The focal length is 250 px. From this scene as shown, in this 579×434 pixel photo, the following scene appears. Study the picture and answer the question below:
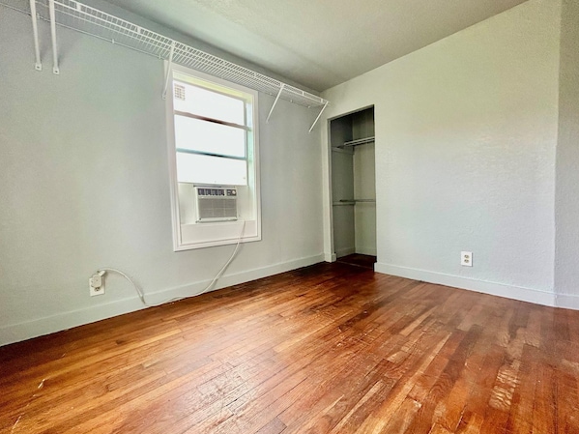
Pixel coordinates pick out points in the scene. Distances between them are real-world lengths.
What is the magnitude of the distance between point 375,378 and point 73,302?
1950 millimetres

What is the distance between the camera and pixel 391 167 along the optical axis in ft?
8.94

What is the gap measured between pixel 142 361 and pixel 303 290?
1.38m

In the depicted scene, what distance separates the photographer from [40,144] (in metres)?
1.56

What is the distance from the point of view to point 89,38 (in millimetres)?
1715

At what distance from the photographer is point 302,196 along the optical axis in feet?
10.4

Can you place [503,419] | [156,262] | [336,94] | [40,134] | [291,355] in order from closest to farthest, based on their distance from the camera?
[503,419] < [291,355] < [40,134] < [156,262] < [336,94]

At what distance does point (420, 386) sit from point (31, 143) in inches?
99.6

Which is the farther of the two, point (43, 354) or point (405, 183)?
point (405, 183)

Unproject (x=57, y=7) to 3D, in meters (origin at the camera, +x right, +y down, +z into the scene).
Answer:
(-1.49, -1.35, 1.57)

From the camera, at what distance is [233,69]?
224 cm

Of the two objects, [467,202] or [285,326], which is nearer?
[285,326]

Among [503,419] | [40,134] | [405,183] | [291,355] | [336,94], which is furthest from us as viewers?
[336,94]

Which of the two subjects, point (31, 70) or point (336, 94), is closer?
point (31, 70)

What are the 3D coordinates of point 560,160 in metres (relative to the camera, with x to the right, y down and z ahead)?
(1.98, -0.41, 1.82)

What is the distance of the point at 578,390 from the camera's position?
1.03 m

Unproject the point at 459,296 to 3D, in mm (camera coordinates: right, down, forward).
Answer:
(1441, 674, 2100)

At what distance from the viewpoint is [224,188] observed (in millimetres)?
2406

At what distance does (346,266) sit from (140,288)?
7.45ft

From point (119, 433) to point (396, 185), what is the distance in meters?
2.78

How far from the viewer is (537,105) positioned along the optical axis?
188 centimetres

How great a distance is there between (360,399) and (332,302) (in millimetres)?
1028

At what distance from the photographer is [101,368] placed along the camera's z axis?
4.05 feet
